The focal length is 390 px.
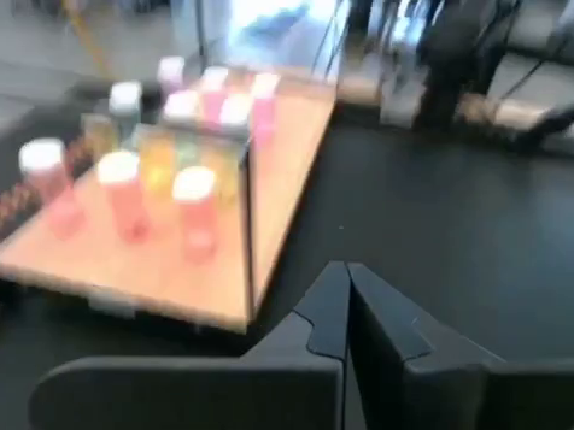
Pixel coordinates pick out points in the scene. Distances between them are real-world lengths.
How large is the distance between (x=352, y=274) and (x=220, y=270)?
0.205 meters

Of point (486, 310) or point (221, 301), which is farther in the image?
point (486, 310)

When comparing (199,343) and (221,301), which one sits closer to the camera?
(221,301)

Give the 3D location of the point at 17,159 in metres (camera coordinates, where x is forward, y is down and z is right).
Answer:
(0.475, -0.066, -0.318)

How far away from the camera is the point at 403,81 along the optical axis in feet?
2.242

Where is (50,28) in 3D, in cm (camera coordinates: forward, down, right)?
(359.6, -167.7, -212.2)

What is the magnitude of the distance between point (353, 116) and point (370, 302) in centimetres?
56.0

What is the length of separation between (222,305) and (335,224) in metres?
0.181

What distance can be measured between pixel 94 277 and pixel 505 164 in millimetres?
516

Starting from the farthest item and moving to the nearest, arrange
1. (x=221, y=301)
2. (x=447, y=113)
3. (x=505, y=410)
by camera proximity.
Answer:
(x=447, y=113), (x=221, y=301), (x=505, y=410)

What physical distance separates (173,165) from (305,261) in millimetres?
147

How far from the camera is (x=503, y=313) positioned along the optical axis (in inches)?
12.83

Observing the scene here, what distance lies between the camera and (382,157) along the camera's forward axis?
523 millimetres

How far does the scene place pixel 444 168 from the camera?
20.02 inches

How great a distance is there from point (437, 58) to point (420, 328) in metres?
0.560

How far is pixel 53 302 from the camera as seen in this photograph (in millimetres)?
315

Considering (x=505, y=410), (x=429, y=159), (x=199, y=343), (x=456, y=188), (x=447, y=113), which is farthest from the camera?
(x=447, y=113)

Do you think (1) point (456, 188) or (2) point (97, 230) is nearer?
(2) point (97, 230)

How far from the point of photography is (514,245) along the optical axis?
0.396 m

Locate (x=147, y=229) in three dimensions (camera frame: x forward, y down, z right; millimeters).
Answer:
(314, 11, -110)

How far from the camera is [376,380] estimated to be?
0.072m

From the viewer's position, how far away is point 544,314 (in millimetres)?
326

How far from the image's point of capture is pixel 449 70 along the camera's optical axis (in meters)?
0.543
